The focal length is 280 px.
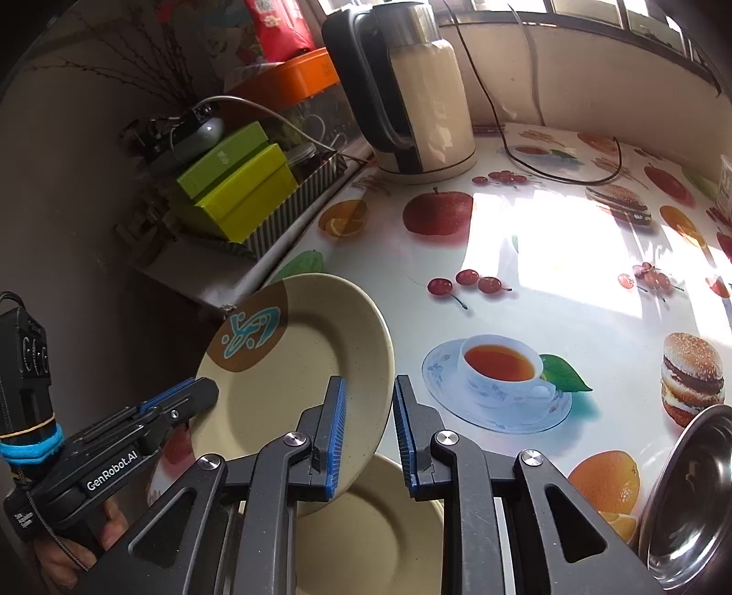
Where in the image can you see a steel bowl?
(690,498)

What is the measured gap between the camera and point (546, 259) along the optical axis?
0.20m

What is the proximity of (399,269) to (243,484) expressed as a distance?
221 millimetres

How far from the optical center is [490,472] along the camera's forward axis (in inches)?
2.62

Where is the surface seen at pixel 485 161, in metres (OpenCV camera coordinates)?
(0.162, -0.202, 0.318)

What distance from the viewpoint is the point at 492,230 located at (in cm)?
24.3

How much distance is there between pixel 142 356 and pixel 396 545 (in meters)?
1.05

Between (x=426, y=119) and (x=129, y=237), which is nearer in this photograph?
(x=426, y=119)

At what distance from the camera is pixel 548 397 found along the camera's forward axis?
0.15m

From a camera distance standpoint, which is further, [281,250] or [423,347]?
[281,250]

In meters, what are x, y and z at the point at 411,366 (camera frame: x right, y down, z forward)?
(0.033, 0.040, 0.200)

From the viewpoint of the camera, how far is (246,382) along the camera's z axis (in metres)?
0.16

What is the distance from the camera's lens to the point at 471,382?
0.18 m

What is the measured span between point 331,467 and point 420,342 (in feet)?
0.48

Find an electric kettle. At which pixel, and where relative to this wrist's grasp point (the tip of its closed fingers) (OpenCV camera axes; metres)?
(411, 91), offset (0.048, -0.269, 0.101)

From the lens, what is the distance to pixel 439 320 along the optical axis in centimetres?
21.2

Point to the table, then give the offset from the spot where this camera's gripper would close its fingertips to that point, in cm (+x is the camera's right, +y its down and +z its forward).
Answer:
(527, 256), offset (14.0, -8.3, 8.5)

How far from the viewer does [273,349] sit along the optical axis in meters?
0.17

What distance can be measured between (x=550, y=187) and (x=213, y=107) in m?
0.50

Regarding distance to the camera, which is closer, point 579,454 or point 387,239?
point 579,454
